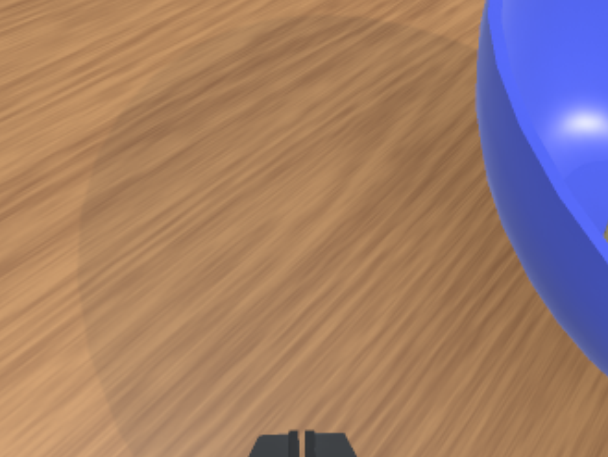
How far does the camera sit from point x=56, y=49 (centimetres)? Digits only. 16.1
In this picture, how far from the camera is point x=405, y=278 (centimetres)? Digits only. 15.7
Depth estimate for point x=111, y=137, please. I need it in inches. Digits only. 6.0
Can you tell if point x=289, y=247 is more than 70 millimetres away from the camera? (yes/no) yes
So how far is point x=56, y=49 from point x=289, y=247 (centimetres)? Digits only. 7.1
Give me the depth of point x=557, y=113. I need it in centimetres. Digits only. 19.5
